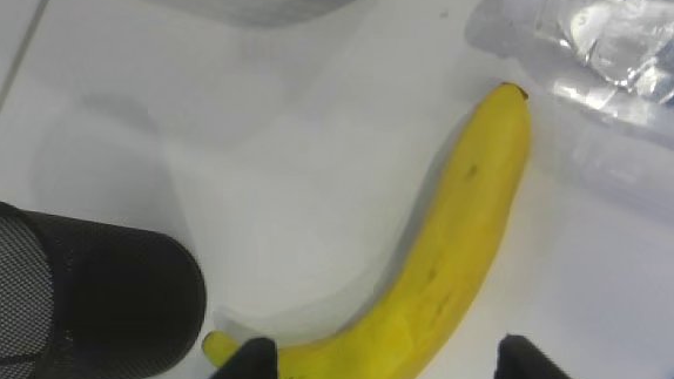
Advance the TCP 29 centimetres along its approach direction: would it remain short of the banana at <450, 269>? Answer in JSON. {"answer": false}
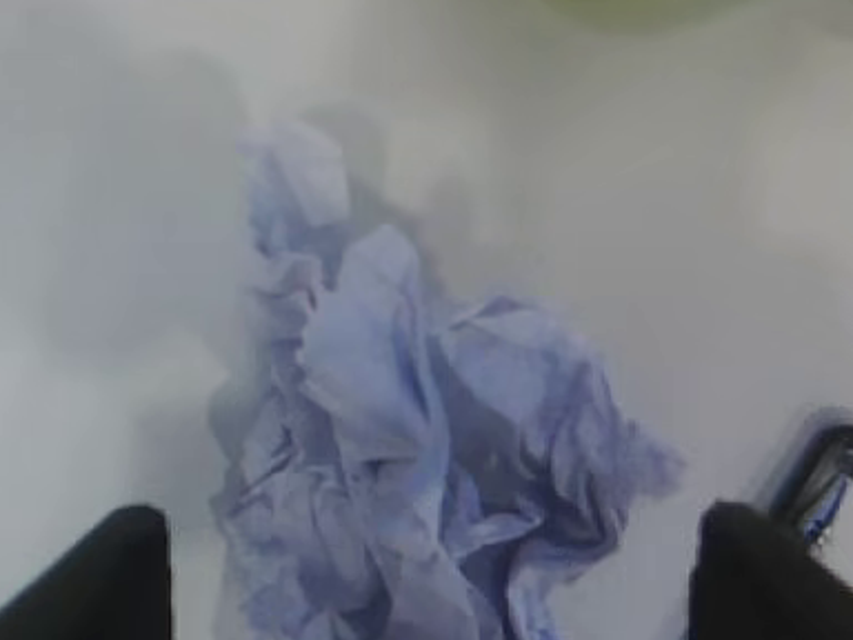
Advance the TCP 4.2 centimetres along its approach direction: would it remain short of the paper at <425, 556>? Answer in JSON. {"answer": false}
